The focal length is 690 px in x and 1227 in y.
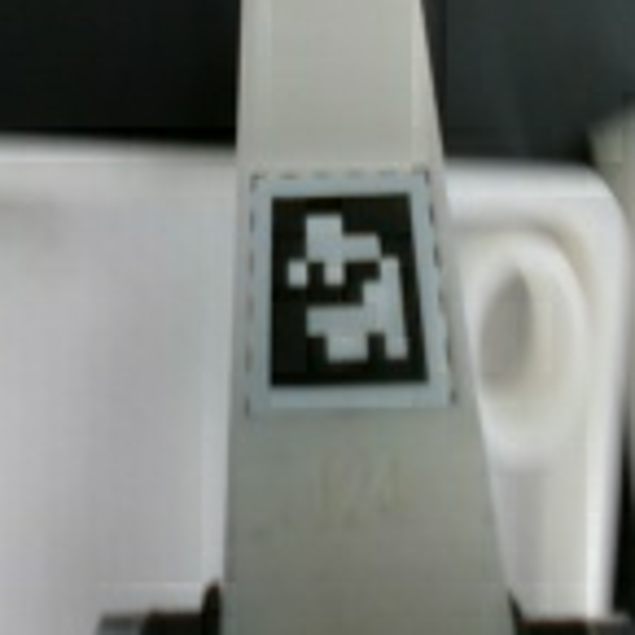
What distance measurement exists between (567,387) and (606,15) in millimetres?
63

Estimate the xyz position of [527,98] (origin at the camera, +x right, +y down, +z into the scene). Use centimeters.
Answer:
(6.2, -3.6, 20.4)

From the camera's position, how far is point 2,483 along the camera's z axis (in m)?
0.20

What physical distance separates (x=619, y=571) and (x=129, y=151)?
16.8cm

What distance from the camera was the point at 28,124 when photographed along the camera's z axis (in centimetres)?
18.8

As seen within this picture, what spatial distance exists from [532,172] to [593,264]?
0.02m

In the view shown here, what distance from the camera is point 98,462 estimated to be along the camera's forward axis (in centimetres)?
19.9

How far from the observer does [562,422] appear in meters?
0.21

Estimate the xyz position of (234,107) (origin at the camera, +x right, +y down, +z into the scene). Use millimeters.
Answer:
(-24, -33, 195)

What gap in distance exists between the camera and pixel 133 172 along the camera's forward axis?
192 mm

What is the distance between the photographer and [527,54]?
203mm

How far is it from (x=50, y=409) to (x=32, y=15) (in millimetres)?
61

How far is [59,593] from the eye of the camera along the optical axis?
0.20 meters

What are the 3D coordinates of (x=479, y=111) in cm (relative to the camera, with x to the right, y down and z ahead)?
(4.8, -3.4, 20.3)

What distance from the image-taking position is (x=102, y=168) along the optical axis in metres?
0.19

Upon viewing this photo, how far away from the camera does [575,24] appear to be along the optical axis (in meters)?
0.20

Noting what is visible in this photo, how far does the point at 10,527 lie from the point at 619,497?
0.18 metres

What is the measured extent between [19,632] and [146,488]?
0.142 feet
